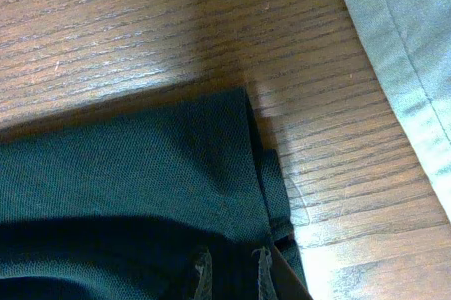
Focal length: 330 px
**Picture the gripper moving 4.3 inches forward the way it points: would its fingertips end up past the cloth located at (444,23)?**
yes

**Hey, how would you shift the dark garment located at (106,219) so it ends up where the cloth located at (444,23) is? Use the camera's left/right, up/down and forward/back. Report lengths in inches. Round it. Count right and down and forward as positive.**
5, -3, -1

